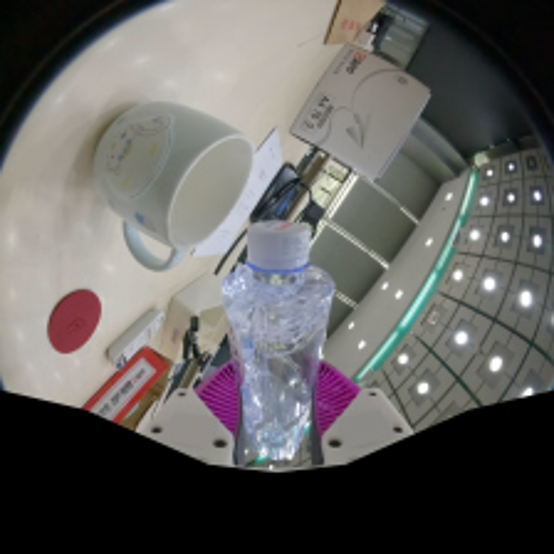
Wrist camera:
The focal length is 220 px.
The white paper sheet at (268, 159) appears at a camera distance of 0.420 meters.
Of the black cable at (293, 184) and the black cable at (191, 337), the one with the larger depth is the black cable at (293, 184).
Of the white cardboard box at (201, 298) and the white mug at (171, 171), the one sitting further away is the white cardboard box.
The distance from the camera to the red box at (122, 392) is 0.270 meters.
